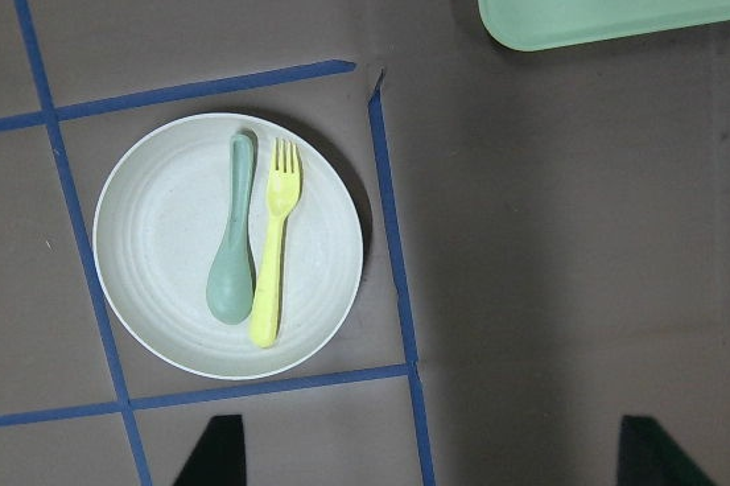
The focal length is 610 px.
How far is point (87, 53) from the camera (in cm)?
45.0
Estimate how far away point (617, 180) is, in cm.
45.3
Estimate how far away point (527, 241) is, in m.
0.465
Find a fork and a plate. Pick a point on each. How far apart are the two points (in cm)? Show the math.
Fork: at (283, 178), depth ≈ 44.8 cm
Plate: at (163, 205), depth ≈ 47.1 cm
Gap across the image ≈ 9.7 cm
Depth gap = 47.1 - 44.8 = 2.3 cm
Total distance = √(gap across the image² + depth gap²) = √(9.7² + 2.3²) = 10.0 cm
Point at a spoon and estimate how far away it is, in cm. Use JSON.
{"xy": [227, 285], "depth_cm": 46.9}
